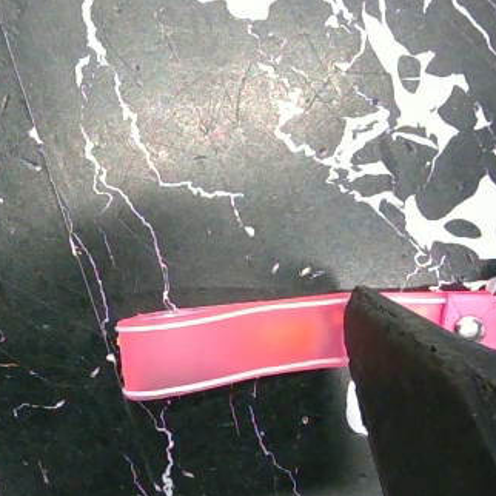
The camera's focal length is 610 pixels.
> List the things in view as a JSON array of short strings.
["pink strap with pale edges", "round metal snap", "dark gripper finger", "black marbled surface with white veins"]
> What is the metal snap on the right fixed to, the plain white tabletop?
No, the snap is on the pink item, and the surface is black with white veins.
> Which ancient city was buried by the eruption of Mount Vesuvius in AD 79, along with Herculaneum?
Pompeii
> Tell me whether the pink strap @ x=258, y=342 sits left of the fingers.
No
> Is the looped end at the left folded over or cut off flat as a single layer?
It looks folded over into a loop.
